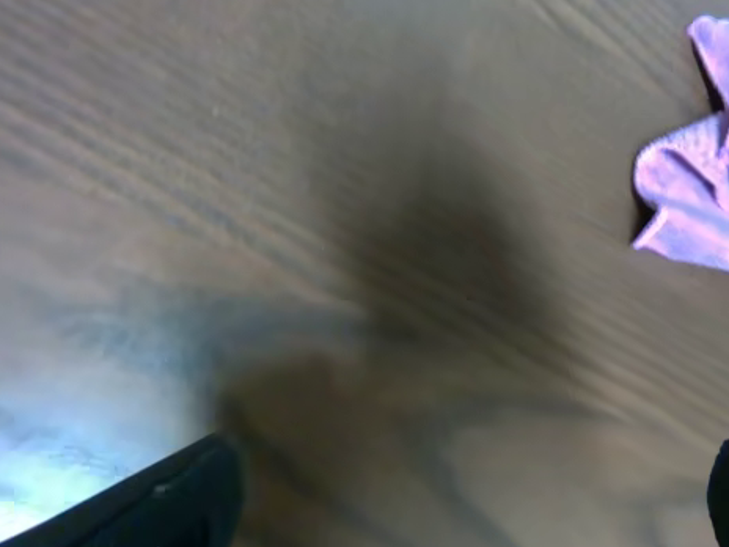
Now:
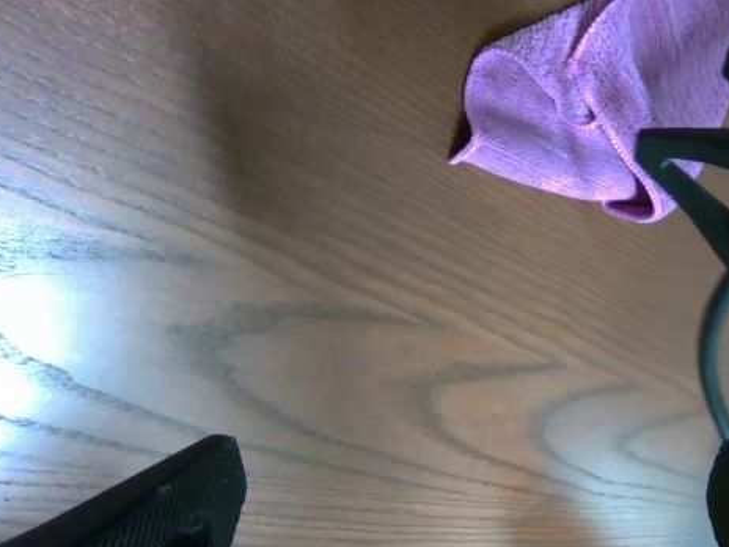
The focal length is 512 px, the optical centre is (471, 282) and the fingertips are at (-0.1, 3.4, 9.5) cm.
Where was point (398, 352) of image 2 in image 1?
[616, 460]
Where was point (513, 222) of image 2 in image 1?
[702, 311]
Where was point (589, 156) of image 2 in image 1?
out of view
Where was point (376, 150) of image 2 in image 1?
[568, 237]
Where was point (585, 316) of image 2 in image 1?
out of view
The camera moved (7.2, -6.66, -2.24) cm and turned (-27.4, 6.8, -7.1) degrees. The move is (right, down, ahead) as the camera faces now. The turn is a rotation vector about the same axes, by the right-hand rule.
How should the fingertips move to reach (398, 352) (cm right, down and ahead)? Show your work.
Match in image 1: (616, 460)
Lens distortion: small
With the camera's turn undone = (616, 460) rotated by (27.4, -6.8, 7.1) degrees = (539, 219)
Disparity in x = 539 − 398 = 141 px
Pixels from centre = 539 − 471 = 68 px
Depth = (focal length × move right − pixels from centre × move ahead) / disparity = (512 × 7.2 − 68 × (-2.24)) / 141 = (3686.4 − (-152.32)) / 141 = 3838.72 / 141 = 27.2 cm
Right of the camera = (x − centre x) × depth / focal length = (398 − 471) × 27.2 / 512 = -3.9 cm
Down from the camera = (y − centre y) × depth / focal length = (352 − 282) × 27.2 / 512 = 3.7 cm
From the fingertips = (right, down, depth) − fingertips = (-3.9, 3.7, 27.2) − (-0.1, 3.4, 9.5) = (-3.8, 0.3, 17.7) cm
Would closing now pinch that exact spot? no
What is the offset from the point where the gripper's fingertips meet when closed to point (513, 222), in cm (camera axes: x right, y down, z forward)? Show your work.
Match in image 1: (702, 311)
Lens distortion: small
With the camera's turn undone = (702, 311) rotated by (27.4, -6.8, 7.1) degrees = (656, 85)
Disparity in x = 656 − 513 = 143 px
Pixels from centre = 656 − 471 = 185 px
Depth = (focal length × move right − pixels from centre × move ahead) / disparity = (512 × 7.2 − 185 × (-2.24)) / 143 = (3686.4 − (-414.4)) / 143 = 4100.8 / 143 = 28.7 cm
Right of the camera = (x − centre x) × depth / focal length = (513 − 471) × 28.7 / 512 = 2.4 cm
Down from the camera = (y − centre y) × depth / focal length = (222 − 282) × 28.7 / 512 = -3.4 cm
From the fingertips = (right, down, depth) − fingertips = (2.4, -3.4, 28.7) − (-0.1, 3.4, 9.5) = (2.5, -6.8, 19.2) cm
Would closing now pinch that exact spot? no
